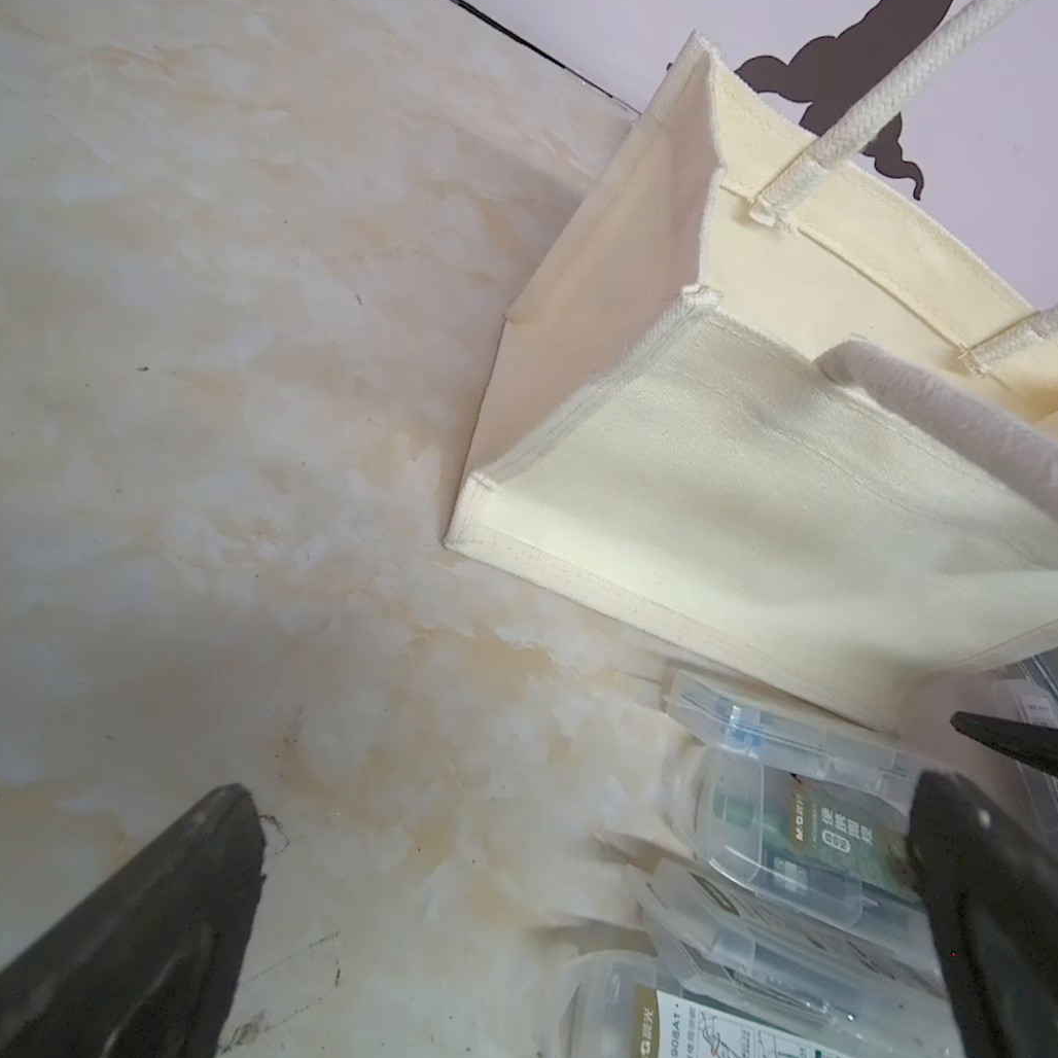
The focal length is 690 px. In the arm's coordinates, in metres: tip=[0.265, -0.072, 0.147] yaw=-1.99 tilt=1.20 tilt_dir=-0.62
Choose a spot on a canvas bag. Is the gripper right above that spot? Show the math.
Canvas bag: at (691, 485)
Spot straight below the gripper: (348, 929)
Offset right in the image ≈ 0.069 m
Offset up in the image ≈ 0.111 m
Image right, in the arm's axes = (cos(yaw), sin(yaw)) = (cos(-1.99), sin(-1.99)) = (-0.407, -0.913)
Image up, in the arm's axes = (-sin(yaw), cos(yaw)) = (0.913, -0.407)
Move = offset right × image right + offset up × image up = 0.069 × (-0.407, -0.913) + 0.111 × (0.913, -0.407) = (0.073, -0.108) m
Goal = tip + move = (0.265, -0.072) + (0.073, -0.108) = (0.338, -0.180) m
Distance to move = √(0.073² + (-0.108)²) = 0.130 m
Lined up (within 0.02 m)? 0.130 ≥ 0.02, so no
